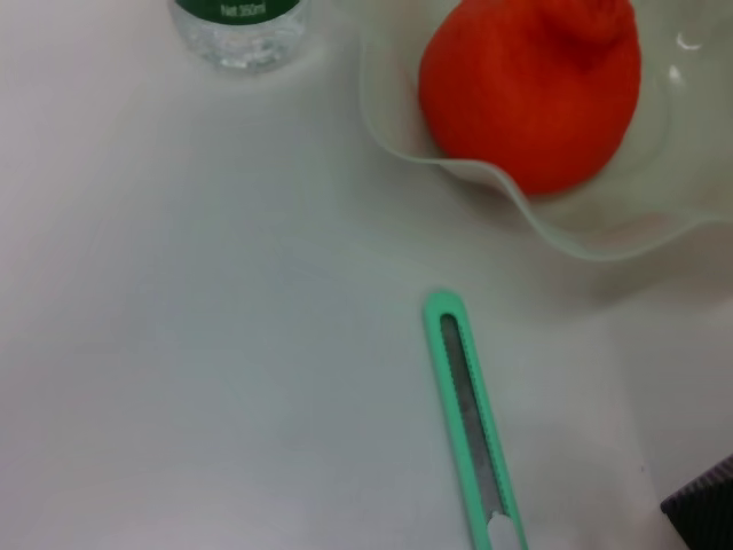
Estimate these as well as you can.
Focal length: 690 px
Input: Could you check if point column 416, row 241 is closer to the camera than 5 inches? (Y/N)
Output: N
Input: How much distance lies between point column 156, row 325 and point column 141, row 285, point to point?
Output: As the crow flies, point column 156, row 325 to point column 141, row 285 is 0.7 inches.
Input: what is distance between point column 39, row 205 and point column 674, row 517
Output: Taking depth into account, point column 39, row 205 and point column 674, row 517 are 9.8 inches apart.
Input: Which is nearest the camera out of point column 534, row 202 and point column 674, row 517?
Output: Checking point column 534, row 202 against point column 674, row 517, the one with less depth is point column 674, row 517.
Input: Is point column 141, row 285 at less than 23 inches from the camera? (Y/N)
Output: Y
